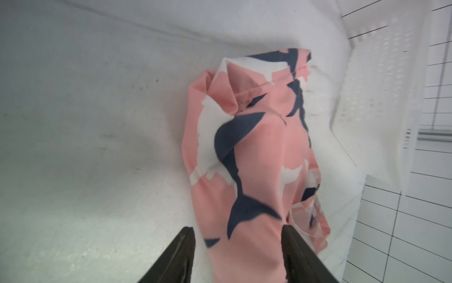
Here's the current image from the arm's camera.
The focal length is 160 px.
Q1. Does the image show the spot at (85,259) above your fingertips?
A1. No

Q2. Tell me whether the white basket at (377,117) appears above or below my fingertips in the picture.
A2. Above

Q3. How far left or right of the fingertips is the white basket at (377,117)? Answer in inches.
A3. Right: 9.0 in

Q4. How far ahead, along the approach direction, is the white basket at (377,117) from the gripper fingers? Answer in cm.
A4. 17.0 cm

